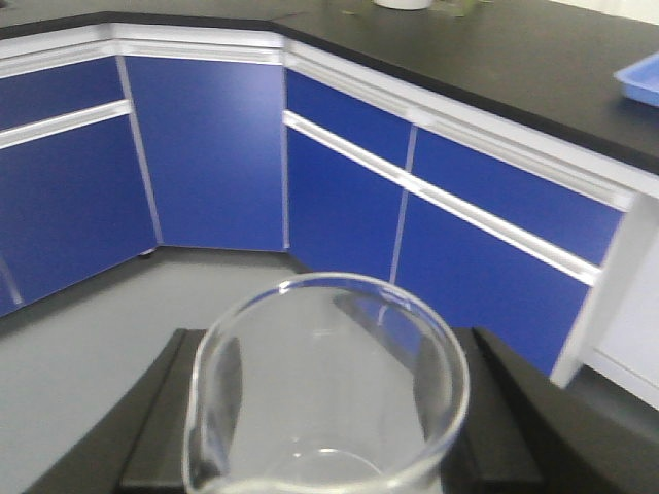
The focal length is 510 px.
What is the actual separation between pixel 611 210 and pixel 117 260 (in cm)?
125.9

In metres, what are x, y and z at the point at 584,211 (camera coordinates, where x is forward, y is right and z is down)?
(0.797, 0.399, -0.030)

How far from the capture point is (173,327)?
1.403 metres

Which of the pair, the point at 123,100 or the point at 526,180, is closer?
the point at 526,180

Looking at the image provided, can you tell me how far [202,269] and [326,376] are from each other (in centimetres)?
152.5

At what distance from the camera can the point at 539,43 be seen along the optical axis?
1040 mm

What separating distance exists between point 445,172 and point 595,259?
299 millimetres

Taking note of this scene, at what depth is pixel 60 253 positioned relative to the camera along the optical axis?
52.88 inches

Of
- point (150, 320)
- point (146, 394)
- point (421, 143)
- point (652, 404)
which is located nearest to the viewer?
point (146, 394)

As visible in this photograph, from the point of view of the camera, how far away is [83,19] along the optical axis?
43.70 inches

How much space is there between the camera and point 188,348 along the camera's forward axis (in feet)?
0.350

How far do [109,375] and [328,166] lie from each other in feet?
2.452

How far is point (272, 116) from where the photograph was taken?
1286 mm

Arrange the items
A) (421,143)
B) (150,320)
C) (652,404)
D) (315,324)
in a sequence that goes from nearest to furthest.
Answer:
1. (315,324)
2. (421,143)
3. (652,404)
4. (150,320)

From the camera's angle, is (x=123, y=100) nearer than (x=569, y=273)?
No

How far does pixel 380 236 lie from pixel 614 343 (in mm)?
628

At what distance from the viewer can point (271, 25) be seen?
1.129 m

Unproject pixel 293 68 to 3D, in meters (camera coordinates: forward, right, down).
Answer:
(1.180, -0.079, -0.377)

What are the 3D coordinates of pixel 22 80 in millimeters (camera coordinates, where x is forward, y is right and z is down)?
(1097, -654, -322)

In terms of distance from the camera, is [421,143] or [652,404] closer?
[421,143]

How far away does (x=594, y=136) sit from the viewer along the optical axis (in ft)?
2.332

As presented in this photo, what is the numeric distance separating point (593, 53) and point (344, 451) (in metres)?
1.093

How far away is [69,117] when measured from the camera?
3.946 feet
